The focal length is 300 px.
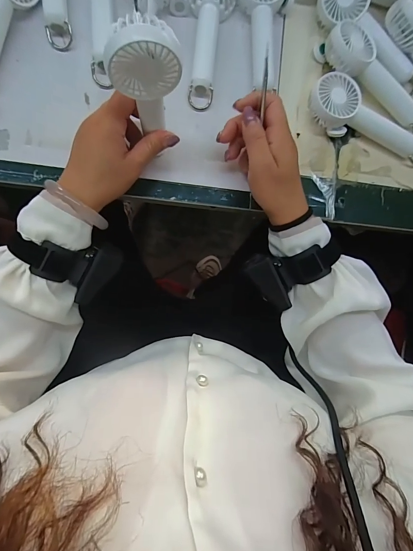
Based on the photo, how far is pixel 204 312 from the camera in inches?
17.75

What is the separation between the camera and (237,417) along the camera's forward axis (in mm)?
223

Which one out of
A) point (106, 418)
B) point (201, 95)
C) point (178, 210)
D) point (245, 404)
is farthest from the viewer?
point (178, 210)

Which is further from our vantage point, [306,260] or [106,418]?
[306,260]

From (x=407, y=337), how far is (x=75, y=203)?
2.220ft

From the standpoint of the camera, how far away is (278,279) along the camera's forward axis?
333mm

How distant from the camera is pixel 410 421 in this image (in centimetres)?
26.3

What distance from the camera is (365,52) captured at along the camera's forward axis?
33.8 cm

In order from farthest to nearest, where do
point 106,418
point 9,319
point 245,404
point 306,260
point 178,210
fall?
point 178,210 > point 306,260 > point 9,319 > point 245,404 > point 106,418

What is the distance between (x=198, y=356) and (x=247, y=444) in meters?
0.09

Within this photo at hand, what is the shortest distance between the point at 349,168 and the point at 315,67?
0.13 meters

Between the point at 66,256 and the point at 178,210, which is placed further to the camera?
the point at 178,210

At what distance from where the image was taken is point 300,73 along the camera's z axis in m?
0.36

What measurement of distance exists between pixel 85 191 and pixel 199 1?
0.870 ft

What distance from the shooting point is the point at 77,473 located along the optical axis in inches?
6.60

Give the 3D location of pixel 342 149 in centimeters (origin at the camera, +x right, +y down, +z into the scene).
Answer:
(17.0, -15.8, 37.1)

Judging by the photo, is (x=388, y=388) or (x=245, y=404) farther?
(x=388, y=388)

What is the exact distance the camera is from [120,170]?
285 millimetres

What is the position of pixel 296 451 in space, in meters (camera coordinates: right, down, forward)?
(0.061, 0.119, 0.205)

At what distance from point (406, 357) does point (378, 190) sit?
0.43 meters

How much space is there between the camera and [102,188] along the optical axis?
11.14 inches

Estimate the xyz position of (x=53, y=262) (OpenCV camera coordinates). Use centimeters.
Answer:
(-14.7, -1.3, 28.6)
